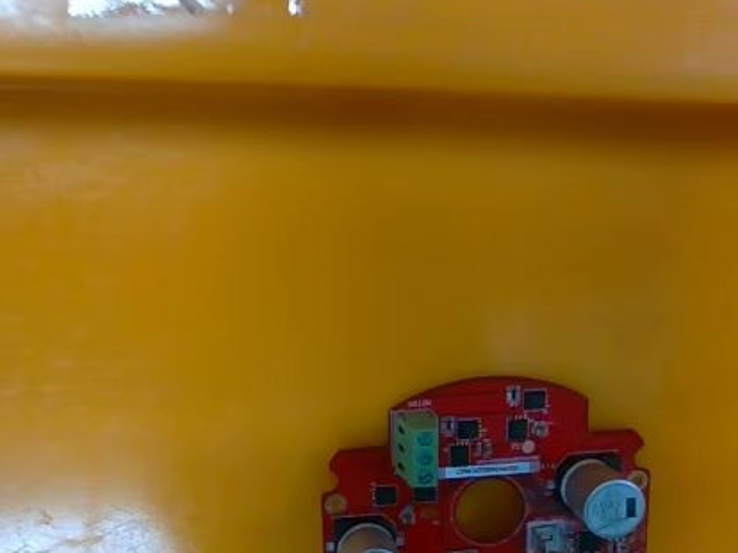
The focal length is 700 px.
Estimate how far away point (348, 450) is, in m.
0.186
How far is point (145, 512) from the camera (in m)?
0.192
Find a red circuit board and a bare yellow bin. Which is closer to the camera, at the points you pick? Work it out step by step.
Red circuit board: pixel (533, 457), depth ≈ 18.6 cm
Bare yellow bin: pixel (154, 123), depth ≈ 15.8 cm
Comparison: 15.8 < 18.6
Closer to the camera: bare yellow bin
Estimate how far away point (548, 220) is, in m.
0.172
